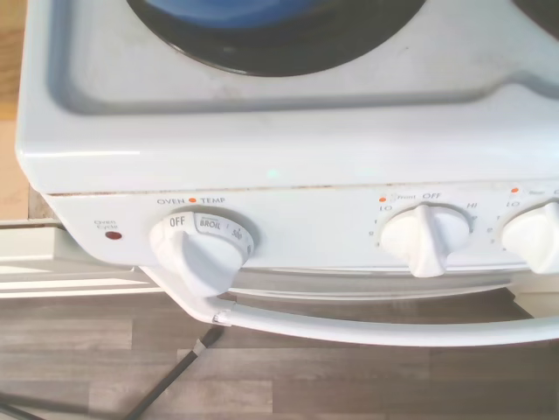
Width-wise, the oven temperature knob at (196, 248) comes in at 5.3 cm.
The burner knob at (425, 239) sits 28.3 cm from the camera.
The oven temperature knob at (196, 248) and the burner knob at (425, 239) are 12.6 cm apart.
